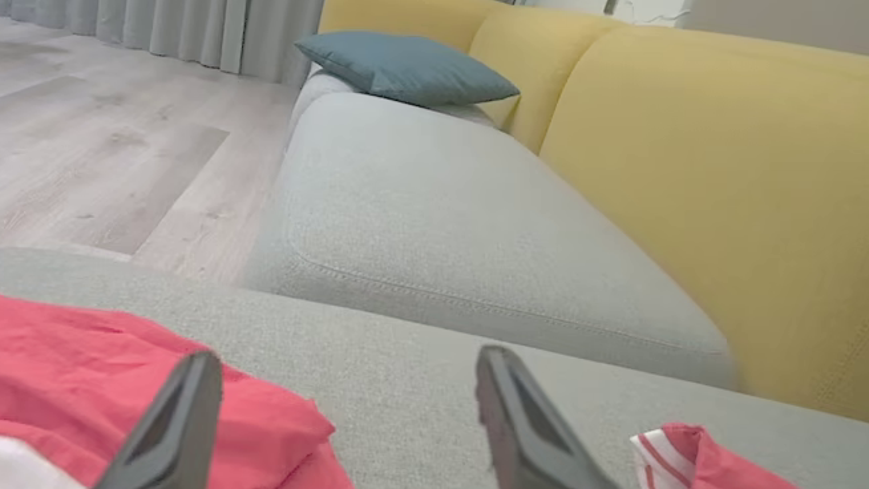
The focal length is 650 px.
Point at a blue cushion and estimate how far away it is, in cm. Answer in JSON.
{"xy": [411, 67], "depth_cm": 169.5}
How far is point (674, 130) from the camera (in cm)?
105.0
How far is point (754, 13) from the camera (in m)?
1.433
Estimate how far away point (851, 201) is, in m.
0.674
